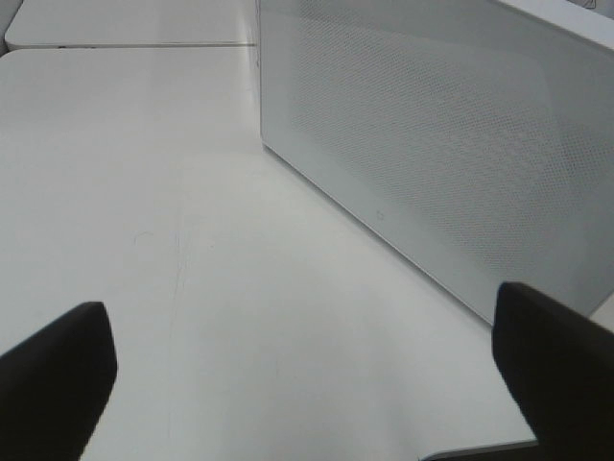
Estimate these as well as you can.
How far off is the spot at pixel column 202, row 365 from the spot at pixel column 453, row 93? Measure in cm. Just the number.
27.4
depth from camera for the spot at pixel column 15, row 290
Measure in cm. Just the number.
41.1
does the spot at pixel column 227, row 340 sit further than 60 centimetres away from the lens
nope
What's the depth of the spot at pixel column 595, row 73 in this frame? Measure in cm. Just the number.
23.6
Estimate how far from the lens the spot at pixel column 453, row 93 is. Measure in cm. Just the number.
30.9
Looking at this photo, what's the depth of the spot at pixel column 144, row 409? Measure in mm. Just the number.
351
